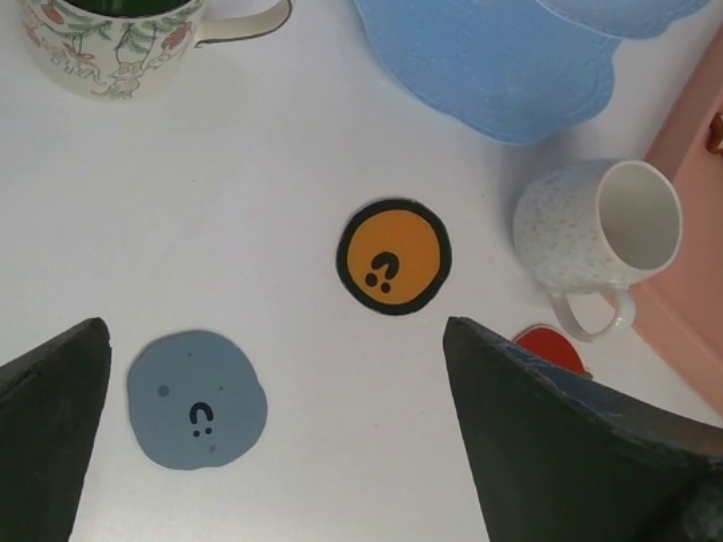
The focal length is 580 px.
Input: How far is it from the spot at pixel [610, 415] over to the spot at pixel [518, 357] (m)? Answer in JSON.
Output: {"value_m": 0.027}
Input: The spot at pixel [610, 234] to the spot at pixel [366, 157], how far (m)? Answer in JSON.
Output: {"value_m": 0.191}
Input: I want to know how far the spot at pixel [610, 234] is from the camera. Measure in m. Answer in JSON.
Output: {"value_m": 0.453}
